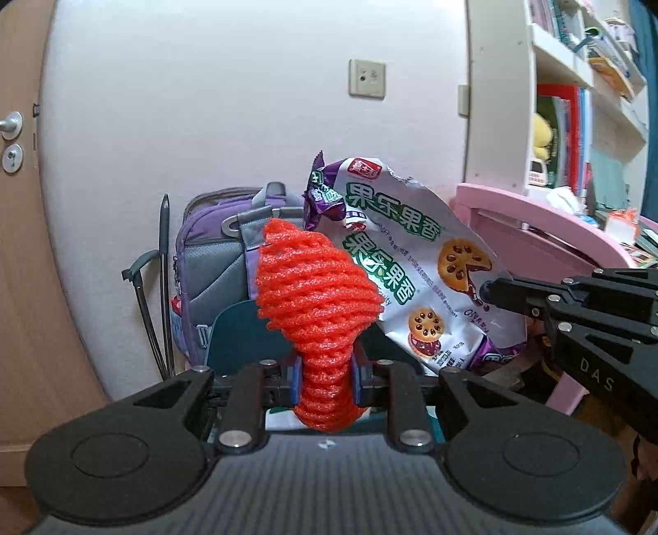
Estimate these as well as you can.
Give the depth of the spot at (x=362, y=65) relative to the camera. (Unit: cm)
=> I'd say 53.3 cm.
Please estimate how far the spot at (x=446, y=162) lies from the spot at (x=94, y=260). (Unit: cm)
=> About 83.6 cm apart.
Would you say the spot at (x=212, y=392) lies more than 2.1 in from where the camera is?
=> Yes
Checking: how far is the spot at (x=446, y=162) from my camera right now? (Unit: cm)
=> Close to 67.4 cm.
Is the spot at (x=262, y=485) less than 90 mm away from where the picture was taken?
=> Yes
